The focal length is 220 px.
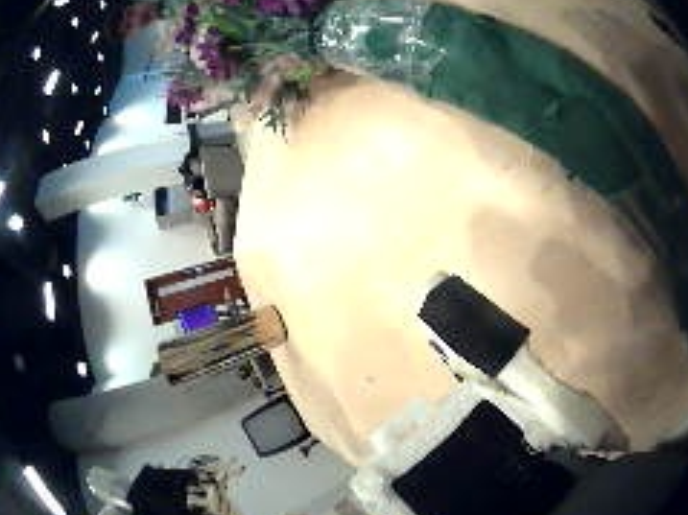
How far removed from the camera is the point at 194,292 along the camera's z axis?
3700 mm

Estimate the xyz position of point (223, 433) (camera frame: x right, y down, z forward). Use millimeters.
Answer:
(-1320, 1906, 1760)

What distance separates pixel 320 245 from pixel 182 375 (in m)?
0.404

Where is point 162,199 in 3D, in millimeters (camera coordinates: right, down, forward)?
(-3472, -1078, 3335)

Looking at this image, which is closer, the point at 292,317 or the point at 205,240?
the point at 292,317

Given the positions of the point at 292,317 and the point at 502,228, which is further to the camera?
the point at 292,317

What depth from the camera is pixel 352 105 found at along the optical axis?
174 mm

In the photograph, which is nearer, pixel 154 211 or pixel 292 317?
pixel 292 317

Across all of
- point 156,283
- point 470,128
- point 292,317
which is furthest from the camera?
point 156,283

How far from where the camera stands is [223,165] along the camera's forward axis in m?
2.657

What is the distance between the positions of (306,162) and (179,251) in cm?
463.3

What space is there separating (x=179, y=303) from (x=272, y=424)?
3133 millimetres

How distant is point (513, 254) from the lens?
0.105 meters

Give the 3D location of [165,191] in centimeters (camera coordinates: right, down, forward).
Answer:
(-347.0, -126.2, 338.3)

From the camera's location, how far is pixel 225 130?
2.893 m

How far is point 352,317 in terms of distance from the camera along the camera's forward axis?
10.00 inches

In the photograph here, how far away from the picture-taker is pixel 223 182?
2.580m

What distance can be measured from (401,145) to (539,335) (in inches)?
6.31

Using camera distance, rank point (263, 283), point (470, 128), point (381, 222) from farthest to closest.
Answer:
1. point (263, 283)
2. point (381, 222)
3. point (470, 128)

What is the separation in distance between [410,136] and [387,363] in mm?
221

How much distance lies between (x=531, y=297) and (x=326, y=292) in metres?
0.230

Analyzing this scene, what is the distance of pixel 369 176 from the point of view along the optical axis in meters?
0.181

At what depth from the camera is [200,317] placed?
5.649 feet
